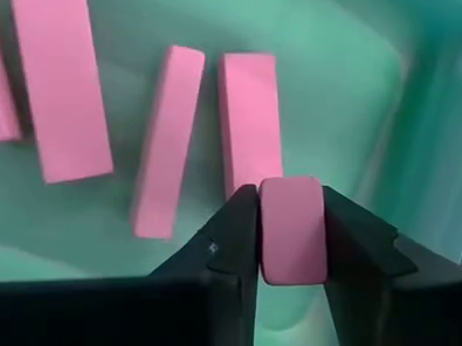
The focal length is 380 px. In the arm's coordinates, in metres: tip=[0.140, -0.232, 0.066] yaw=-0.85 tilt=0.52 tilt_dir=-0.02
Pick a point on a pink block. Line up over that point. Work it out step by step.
Pink block: at (290, 232)
Spot straight below the gripper: (227, 178)
Offset right in the picture ≈ -0.011 m (measured parallel to the ground, though from here the point appears right of the landing spot)
Offset up in the picture ≈ -0.005 m
Picture right, in the arm's axes = (cos(yaw), sin(yaw)) = (cos(-0.85), sin(-0.85)) = (0.660, -0.751)
Picture up, in the arm's axes = (-sin(yaw), cos(yaw)) = (0.751, 0.660)
Move = offset right × picture right + offset up × picture up = -0.011 × (0.660, -0.751) + (-0.005) × (0.751, 0.660) = (-0.011, 0.005) m
New position = tip + move = (0.140, -0.232) + (-0.011, 0.005) = (0.129, -0.227) m
Distance to move = √((-0.011)² + 0.005²) = 0.012 m
Lined up before moving (within 0.02 m)? 0.012 < 0.02, so yes
